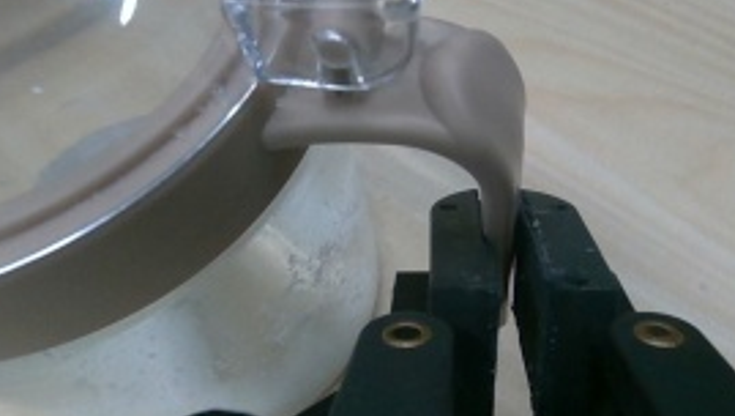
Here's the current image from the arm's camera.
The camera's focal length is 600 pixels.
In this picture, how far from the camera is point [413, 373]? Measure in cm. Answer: That's 6.3 cm.
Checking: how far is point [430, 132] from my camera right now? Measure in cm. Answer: Looks like 7.5 cm.
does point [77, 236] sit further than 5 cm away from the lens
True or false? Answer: true
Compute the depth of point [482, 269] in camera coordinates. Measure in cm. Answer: It's 8.0 cm away.
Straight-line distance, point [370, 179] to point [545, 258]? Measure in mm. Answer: About 92 mm apart.
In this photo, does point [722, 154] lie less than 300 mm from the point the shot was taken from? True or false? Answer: true
